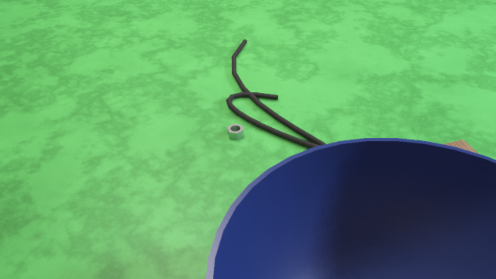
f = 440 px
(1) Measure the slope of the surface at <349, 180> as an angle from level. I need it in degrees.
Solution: 68 degrees
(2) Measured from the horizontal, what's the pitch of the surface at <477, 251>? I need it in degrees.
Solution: 48 degrees
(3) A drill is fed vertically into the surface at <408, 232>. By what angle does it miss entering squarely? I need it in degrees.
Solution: 48 degrees
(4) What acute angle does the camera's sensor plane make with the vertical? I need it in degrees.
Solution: 38 degrees
